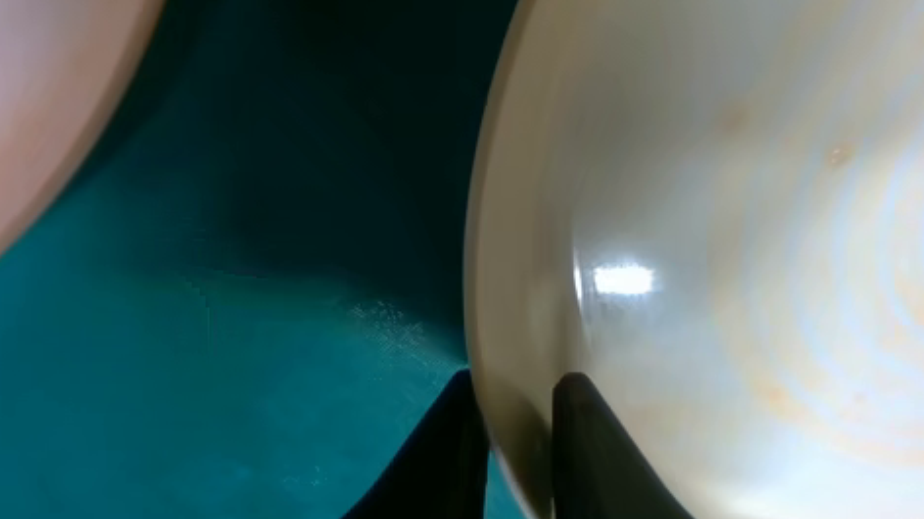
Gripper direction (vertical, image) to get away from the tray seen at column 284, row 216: down.
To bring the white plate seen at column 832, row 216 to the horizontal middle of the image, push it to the left.
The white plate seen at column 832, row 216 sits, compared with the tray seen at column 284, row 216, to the right in the photo.
